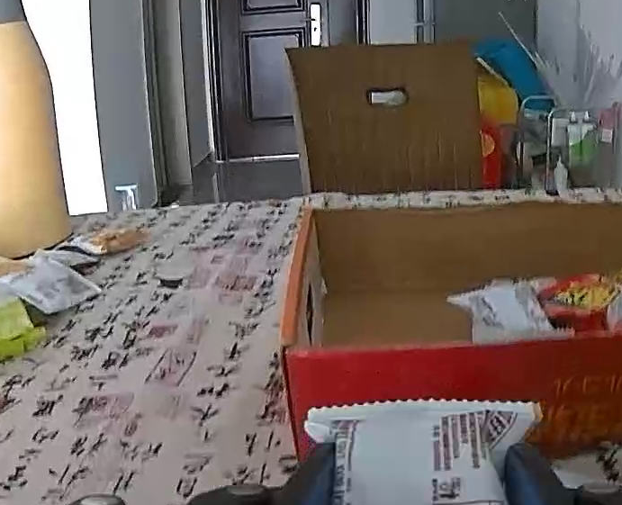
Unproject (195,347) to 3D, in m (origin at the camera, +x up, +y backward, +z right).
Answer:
(-0.063, -0.446, -0.078)

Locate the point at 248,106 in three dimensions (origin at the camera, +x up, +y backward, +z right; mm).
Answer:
(1048, -4786, -465)

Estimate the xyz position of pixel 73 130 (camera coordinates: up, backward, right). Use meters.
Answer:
(0.527, -2.745, -1.032)

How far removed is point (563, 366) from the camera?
274 millimetres

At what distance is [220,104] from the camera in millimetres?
4775

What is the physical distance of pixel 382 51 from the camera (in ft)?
4.25

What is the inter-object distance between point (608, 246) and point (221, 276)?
1.036 feet

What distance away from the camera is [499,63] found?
270.0cm

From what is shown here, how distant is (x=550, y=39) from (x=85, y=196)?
7.069 ft

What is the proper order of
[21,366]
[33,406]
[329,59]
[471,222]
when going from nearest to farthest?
1. [33,406]
2. [21,366]
3. [471,222]
4. [329,59]

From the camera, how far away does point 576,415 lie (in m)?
0.28

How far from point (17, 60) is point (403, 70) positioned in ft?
2.76

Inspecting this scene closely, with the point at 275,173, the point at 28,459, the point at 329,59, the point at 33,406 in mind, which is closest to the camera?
the point at 28,459

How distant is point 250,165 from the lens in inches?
179.04

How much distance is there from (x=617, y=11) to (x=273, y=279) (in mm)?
1940

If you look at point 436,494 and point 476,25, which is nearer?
point 436,494

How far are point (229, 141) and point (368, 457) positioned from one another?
4.80 m

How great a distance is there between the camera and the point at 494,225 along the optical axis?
48.4 cm

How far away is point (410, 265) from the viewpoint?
49.7 centimetres

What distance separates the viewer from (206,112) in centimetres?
468.2

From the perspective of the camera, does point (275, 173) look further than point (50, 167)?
Yes

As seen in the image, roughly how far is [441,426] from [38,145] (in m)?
0.64

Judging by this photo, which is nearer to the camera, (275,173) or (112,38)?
(112,38)
